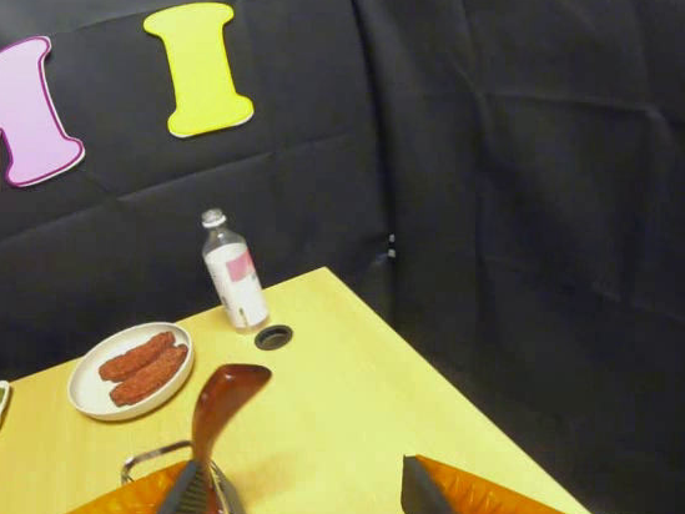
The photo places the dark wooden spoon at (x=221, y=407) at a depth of 205 millimeters.
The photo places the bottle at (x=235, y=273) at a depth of 552 millimeters.
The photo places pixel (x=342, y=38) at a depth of 818 millimeters.
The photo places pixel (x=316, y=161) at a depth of 870 millimeters.
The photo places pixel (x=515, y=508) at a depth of 87 millimeters.
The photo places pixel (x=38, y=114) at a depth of 524 millimeters.
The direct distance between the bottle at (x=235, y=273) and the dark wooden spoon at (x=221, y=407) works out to 364 millimeters.
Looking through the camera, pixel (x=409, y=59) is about 768 millimeters away.
